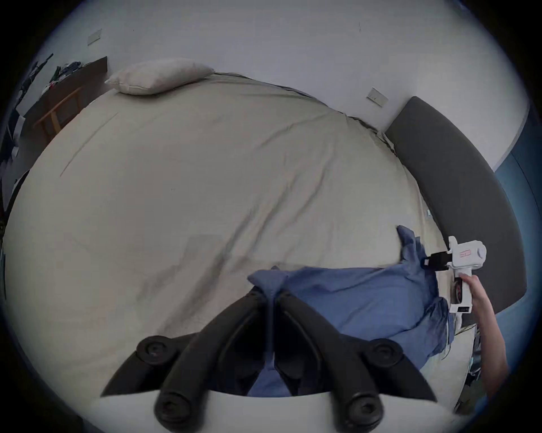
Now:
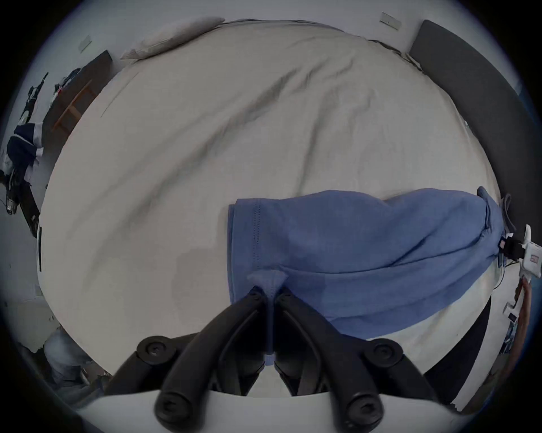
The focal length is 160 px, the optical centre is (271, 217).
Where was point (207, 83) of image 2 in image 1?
[147, 219]
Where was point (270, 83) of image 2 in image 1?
[208, 247]
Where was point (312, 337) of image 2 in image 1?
on the gripper
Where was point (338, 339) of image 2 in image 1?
on the gripper
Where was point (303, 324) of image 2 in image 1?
on the gripper
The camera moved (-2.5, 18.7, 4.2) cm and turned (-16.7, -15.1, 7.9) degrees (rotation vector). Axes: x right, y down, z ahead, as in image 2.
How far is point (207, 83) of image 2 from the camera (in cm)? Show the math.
In image 1: (147, 219)
Lens distortion: too large to triangulate
Depth by eye ≈ 19.5 cm
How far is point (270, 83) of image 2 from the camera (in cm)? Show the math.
In image 1: (208, 247)
Lens distortion: too large to triangulate
Depth by eye ≈ 18.9 cm
